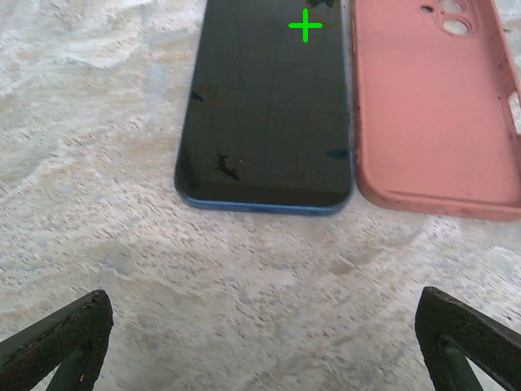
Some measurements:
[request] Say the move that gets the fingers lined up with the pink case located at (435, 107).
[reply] Right by 0.081 m, then up by 0.042 m.
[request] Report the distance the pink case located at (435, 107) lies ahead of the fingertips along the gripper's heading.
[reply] ~0.081 m.
